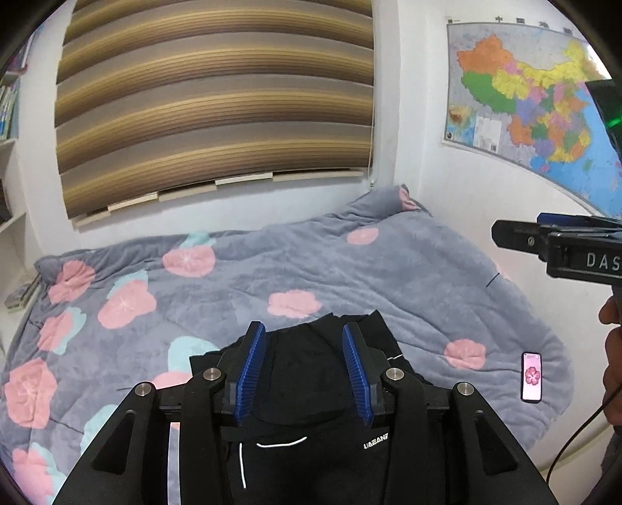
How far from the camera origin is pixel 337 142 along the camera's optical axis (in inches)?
35.71

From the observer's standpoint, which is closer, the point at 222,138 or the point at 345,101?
the point at 222,138

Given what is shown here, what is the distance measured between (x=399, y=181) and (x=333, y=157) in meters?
0.306

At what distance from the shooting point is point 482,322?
0.515m

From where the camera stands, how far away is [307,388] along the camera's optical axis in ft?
1.223

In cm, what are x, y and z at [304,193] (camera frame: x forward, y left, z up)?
(103.2, 0.9, 31.9)

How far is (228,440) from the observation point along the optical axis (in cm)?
33.7

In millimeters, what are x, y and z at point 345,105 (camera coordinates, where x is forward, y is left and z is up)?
(828, -161, 664)

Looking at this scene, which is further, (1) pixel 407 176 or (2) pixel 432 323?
(1) pixel 407 176

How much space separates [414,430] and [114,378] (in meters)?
0.668

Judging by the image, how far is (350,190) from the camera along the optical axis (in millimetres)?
1103

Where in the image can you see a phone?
[531,377]

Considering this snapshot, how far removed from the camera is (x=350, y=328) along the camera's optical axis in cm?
11.2

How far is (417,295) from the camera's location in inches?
25.81

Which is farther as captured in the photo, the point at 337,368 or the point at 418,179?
the point at 418,179

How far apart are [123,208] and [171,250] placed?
0.907 feet

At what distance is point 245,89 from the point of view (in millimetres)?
669

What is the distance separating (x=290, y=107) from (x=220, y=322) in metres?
0.787
